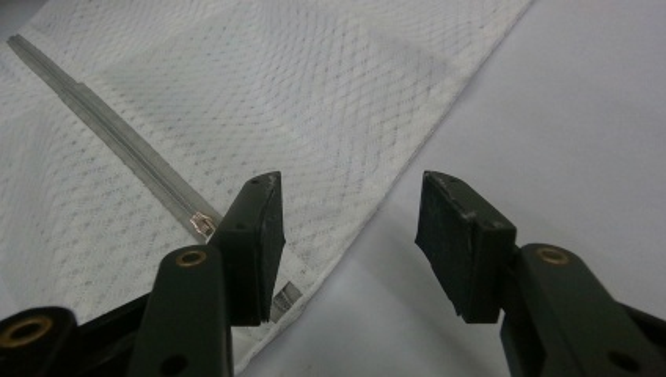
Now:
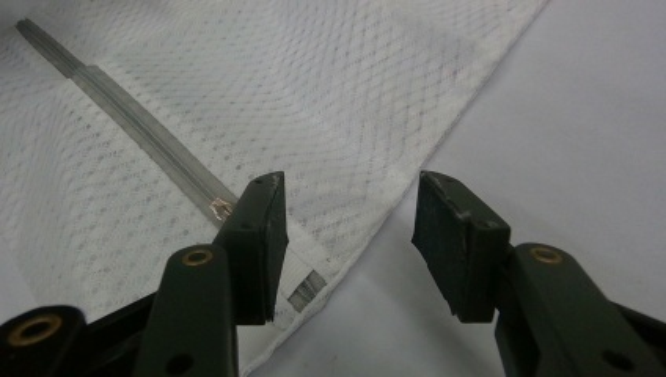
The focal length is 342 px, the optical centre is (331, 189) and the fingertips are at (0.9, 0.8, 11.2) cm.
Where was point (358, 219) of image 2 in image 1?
[333, 231]
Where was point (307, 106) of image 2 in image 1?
[287, 120]
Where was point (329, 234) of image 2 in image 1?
[305, 247]
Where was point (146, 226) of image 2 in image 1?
[129, 240]
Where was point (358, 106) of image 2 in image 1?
[336, 120]
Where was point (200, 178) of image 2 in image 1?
[181, 192]
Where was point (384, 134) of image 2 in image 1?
[360, 148]
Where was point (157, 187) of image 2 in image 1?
[140, 202]
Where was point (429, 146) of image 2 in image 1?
[403, 160]
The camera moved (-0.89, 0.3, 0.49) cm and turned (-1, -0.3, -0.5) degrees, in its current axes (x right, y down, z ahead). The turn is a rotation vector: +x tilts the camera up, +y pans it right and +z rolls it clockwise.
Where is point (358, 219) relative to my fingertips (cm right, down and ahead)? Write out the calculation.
Same point in image 1: (333, 231)
Lens distortion: small
With the camera's turn undone = (333, 231) rotated by (1, 0.3, 0.5) degrees = (334, 225)
Parallax in x = 334 - 358 = -24 px
Pixels from centre = 334 - 331 = 3 px
Depth = (focal length * move right - pixels from centre * move ahead) / parallax = (342 * (-0.89) - 3 * 0.49) / (-24) = (-304.38 - 1.47) / (-24) = -305.85 / (-24) = 12.7 cm
Right of the camera = (x - centre x) * depth / focal length = (358 - 331) * 12.7 / 342 = 1.0 cm
Down from the camera = (y - centre y) * depth / focal length = (219 - 189) * 12.7 / 342 = 1.1 cm
From the fingertips = (right, down, depth) - fingertips = (1.0, 1.1, 12.7) - (0.9, 0.8, 11.2) = (0.1, 0.3, 1.5) cm
Between the fingers? maybe
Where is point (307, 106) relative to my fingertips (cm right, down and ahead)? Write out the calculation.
Same point in image 1: (287, 120)
Lens distortion: small
With the camera's turn undone = (287, 120) rotated by (1, 0.3, 0.5) degrees = (289, 113)
Parallax in x = 289 - 307 = -18 px
Pixels from centre = 289 - 331 = -42 px
Depth = (focal length * move right - pixels from centre * move ahead) / parallax = (342 * (-0.89) - (-42) * 0.49) / (-18) = (-304.38 - (-20.58)) / (-18) = -283.8 / (-18) = 15.8 cm
Right of the camera = (x - centre x) * depth / focal length = (307 - 331) * 15.8 / 342 = -1.1 cm
Down from the camera = (y - centre y) * depth / focal length = (106 - 189) * 15.8 / 342 = -3.8 cm
From the fingertips = (right, down, depth) - fingertips = (-1.1, -3.8, 15.8) - (0.9, 0.8, 11.2) = (-2.0, -4.6, 4.6) cm
Between the fingers? no
